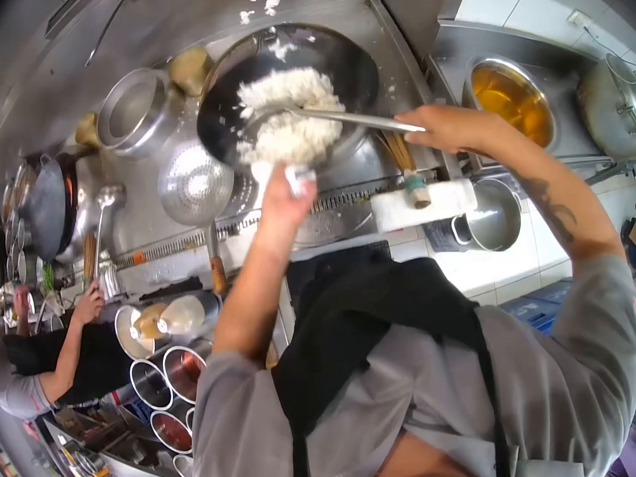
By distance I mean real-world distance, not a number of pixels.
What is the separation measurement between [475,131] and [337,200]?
516 mm

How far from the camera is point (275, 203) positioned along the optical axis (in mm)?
400

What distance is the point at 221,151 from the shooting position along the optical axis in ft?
1.980

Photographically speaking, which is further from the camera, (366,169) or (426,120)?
(366,169)

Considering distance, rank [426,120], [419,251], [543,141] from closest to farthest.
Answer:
[426,120], [543,141], [419,251]

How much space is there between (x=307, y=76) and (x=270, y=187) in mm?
311

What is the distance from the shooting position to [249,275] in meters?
0.390

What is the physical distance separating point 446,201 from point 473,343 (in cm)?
50.6

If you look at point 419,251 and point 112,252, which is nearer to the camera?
point 112,252

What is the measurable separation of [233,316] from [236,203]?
0.473m

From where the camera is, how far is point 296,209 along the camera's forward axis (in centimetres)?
41.1

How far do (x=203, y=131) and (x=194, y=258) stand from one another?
362mm

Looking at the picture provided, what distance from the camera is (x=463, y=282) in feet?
4.755

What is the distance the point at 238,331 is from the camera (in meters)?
0.370

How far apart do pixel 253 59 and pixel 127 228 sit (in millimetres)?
743

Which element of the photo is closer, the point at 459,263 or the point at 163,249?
the point at 163,249

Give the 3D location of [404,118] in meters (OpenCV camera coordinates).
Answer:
(0.130, -0.184, 0.360)

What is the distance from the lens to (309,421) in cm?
18.5

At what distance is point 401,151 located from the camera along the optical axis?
665 mm

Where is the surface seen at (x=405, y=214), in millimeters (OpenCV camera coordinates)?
(220, -62, 644)

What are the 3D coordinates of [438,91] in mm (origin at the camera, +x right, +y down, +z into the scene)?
(362, -454, 655)

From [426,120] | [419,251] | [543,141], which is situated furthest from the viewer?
[419,251]

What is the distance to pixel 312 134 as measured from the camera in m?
0.537
